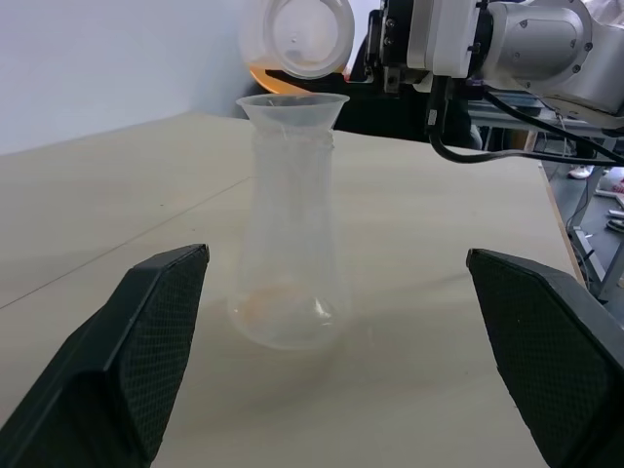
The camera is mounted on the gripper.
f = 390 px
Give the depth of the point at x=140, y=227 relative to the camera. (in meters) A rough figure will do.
0.38 m

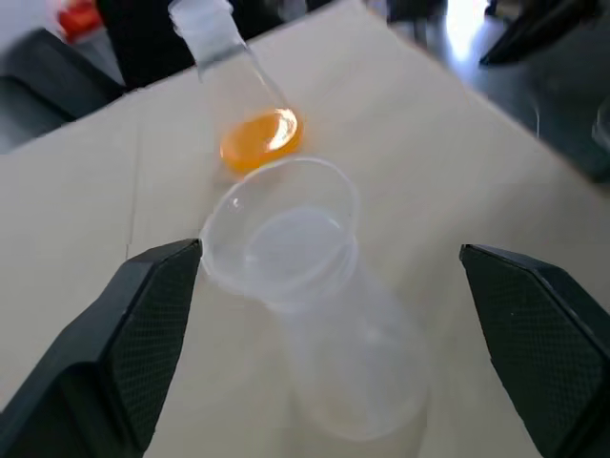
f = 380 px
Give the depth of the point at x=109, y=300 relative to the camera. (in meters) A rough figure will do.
0.07 m

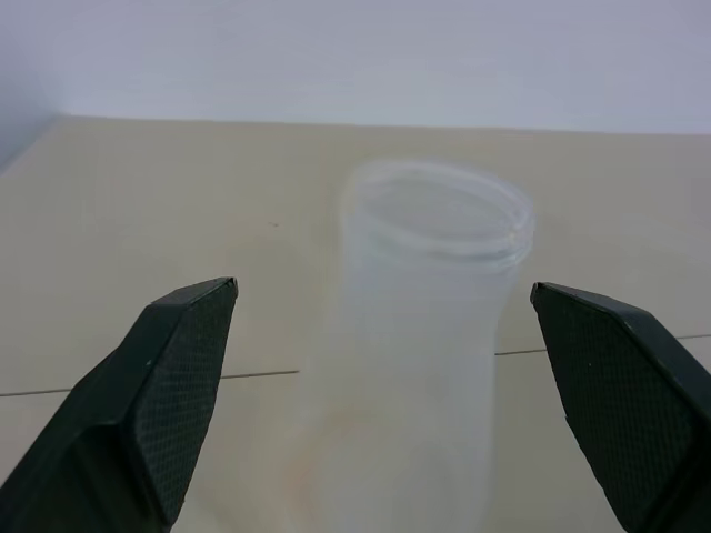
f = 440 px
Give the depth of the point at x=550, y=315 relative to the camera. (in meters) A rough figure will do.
0.09 m

